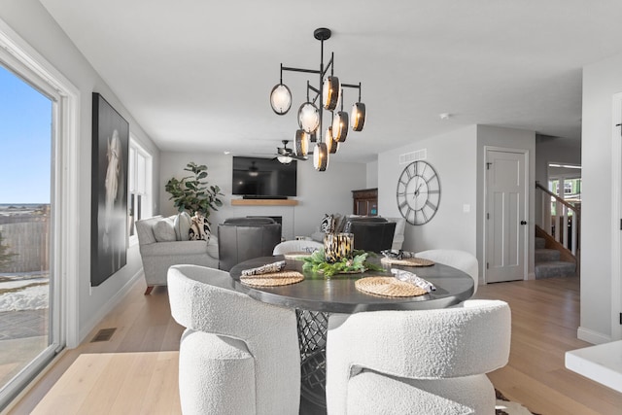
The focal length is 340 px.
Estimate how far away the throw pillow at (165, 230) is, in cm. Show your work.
Endpoints: (152, 230), (174, 230)
Actual span ≈ 27.5 cm
Span in the image = 174 − 152 = 22 px
Distance = focal length × actual span / span in the image = 340 × 27.5 / 22 = 425.0 cm
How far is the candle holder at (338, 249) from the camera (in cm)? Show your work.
Endpoints: (323, 247), (353, 247)
Actual span ≈ 16.3 cm
Span in the image = 353 − 323 = 30 px
Distance = focal length × actual span / span in the image = 340 × 16.3 / 30 = 184.7 cm
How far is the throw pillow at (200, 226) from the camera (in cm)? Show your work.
Endpoints: (197, 212), (197, 240)
Actual span ≈ 37.8 cm
Span in the image = 240 − 212 = 28 px
Distance = focal length × actual span / span in the image = 340 × 37.8 / 28 = 459.0 cm
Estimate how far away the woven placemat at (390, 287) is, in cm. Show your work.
Endpoints: (355, 287), (426, 290)
Actual span ≈ 28.0 cm
Span in the image = √((426 − 355)² + (290 − 287)²) = 71 px
Distance = focal length × actual span / span in the image = 340 × 28.0 / 71 = 134.1 cm
